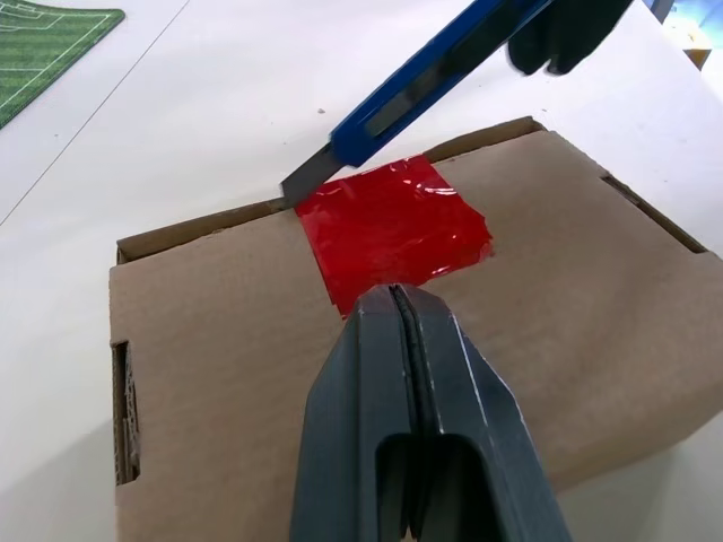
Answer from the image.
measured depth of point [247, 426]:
91 mm
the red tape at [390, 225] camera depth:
128 mm
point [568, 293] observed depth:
108 mm
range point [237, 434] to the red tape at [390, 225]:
69 mm
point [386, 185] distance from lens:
138 mm
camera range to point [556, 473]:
87 mm
